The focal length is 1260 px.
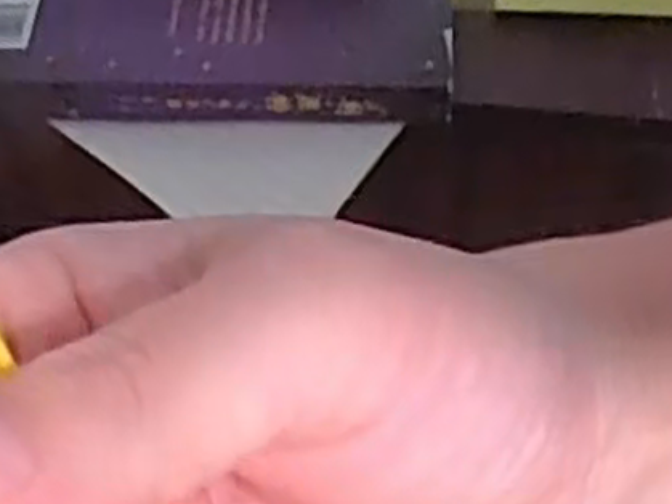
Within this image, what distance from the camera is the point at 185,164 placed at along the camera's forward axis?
22.80 inches

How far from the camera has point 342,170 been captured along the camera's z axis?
1.915ft

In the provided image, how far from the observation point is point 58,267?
0.536ft

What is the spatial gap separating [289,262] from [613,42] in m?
0.483

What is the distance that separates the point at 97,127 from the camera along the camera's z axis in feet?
1.898

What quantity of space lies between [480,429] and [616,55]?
0.471 metres

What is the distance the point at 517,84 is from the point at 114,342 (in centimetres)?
47.1

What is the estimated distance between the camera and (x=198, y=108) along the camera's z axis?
56.6 cm

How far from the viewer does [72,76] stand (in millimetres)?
556

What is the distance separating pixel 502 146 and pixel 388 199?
5.7 centimetres

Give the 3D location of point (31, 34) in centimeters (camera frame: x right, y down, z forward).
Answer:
(-14.1, -10.0, 57.4)

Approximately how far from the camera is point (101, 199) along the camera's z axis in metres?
0.595

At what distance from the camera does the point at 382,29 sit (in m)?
0.576

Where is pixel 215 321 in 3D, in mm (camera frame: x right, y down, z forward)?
(-13, 8, 138)

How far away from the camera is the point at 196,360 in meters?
0.134

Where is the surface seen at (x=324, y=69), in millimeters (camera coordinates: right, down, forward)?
(-5, -81, 560)

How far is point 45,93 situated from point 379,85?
0.496ft

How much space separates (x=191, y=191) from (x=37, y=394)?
17.99 inches
